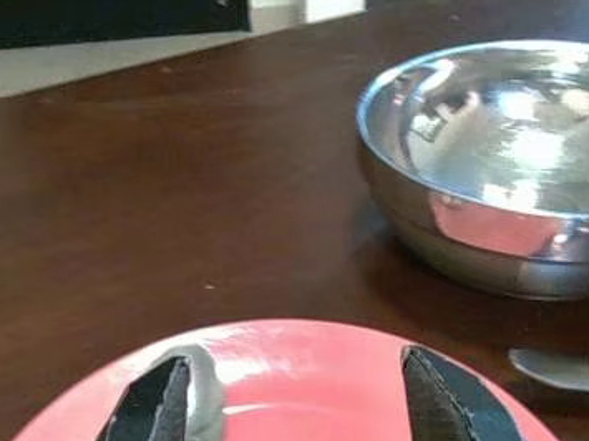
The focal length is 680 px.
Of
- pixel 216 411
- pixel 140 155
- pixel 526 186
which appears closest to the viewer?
pixel 216 411

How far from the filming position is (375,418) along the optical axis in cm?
25.1

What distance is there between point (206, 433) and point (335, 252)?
137 mm

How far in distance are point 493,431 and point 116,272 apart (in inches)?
11.36

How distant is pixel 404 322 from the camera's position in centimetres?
30.3

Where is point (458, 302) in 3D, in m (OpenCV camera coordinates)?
(0.074, 0.038, 0.312)

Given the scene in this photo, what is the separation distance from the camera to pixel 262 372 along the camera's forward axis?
10.58 inches

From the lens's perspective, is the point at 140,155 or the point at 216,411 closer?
the point at 216,411

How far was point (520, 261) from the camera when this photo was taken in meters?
0.27

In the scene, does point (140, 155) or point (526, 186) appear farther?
point (140, 155)

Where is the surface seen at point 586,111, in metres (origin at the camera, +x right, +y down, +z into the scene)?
(0.144, -0.053, 0.352)

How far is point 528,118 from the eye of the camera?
0.35 metres

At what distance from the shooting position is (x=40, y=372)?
0.940ft

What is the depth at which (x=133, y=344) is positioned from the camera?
30.0cm

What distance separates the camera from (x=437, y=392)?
0.305 feet

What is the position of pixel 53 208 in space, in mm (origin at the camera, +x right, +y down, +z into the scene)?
(-147, -8, 403)

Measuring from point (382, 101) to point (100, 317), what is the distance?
0.17 m

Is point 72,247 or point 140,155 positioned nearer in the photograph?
point 72,247

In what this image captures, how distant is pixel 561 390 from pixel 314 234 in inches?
5.82

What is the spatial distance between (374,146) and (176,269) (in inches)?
4.71

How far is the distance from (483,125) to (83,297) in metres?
0.22

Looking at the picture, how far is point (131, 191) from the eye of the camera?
0.41 m

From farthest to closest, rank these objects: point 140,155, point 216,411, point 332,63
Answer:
point 332,63 → point 140,155 → point 216,411
